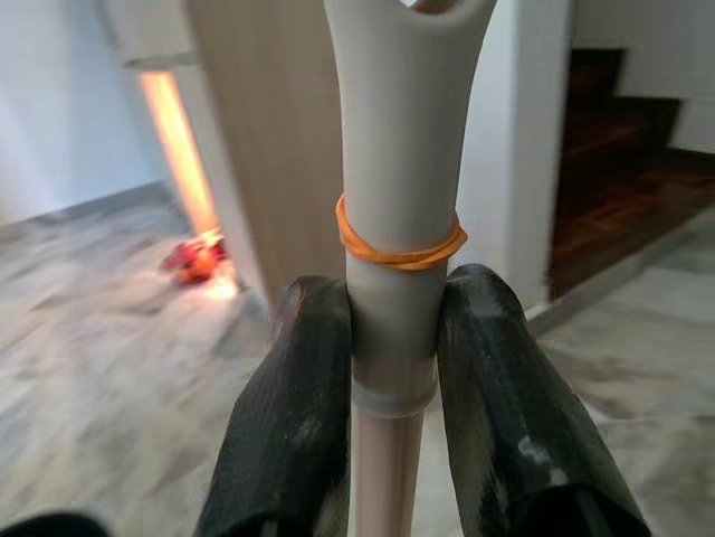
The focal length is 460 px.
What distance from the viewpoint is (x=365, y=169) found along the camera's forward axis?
72mm

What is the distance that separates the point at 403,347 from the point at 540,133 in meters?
0.962

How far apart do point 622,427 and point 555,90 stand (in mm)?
709

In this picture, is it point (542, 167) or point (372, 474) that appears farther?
point (542, 167)

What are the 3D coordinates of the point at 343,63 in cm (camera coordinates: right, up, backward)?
(-0.3, 3.1, -6.8)

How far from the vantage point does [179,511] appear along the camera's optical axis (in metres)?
0.932

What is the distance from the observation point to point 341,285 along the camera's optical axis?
0.301 ft

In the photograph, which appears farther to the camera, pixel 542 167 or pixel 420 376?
pixel 542 167

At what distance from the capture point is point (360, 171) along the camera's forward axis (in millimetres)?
73

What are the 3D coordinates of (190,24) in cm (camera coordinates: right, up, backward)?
(-34.4, 49.1, -91.2)

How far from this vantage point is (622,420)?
0.963 metres

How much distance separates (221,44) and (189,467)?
92.6cm

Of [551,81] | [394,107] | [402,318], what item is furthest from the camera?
[551,81]

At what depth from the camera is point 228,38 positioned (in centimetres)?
95.7

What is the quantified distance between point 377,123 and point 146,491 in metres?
1.147

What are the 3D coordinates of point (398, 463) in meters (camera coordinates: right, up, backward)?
(0.010, -0.051, -0.118)

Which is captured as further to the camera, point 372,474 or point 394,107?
point 372,474

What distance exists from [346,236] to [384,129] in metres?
0.021

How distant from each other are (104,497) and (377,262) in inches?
46.49

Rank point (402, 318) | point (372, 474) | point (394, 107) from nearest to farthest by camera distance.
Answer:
point (394, 107) → point (402, 318) → point (372, 474)

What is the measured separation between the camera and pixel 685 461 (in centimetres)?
88.7

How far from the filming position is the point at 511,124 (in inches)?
35.87

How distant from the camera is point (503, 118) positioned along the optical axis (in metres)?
0.921
